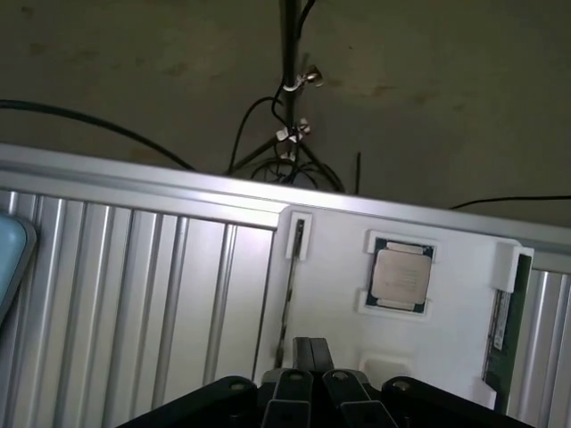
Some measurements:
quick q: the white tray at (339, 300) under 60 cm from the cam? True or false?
True

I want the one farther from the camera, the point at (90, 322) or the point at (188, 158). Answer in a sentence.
Seen from the camera, of the point at (90, 322) and the point at (188, 158) the further one is the point at (188, 158).

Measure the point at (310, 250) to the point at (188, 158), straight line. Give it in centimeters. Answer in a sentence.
As the crow flies, the point at (310, 250) to the point at (188, 158) is 95.1 cm.

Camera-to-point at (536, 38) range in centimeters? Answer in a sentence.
In this image, the depth of the point at (536, 38) is roughly 117.5 cm.

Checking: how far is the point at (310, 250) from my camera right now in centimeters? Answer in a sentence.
Relative to the camera, the point at (310, 250) sits at a depth of 28.2 cm.

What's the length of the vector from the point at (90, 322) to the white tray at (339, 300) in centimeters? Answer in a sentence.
The distance of the point at (90, 322) from the white tray at (339, 300) is about 20.6 cm.

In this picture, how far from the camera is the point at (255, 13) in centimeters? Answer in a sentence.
The camera sees the point at (255, 13) at a depth of 116.6 cm.

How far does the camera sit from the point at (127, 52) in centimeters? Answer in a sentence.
The camera sees the point at (127, 52) at a depth of 115.6 cm.

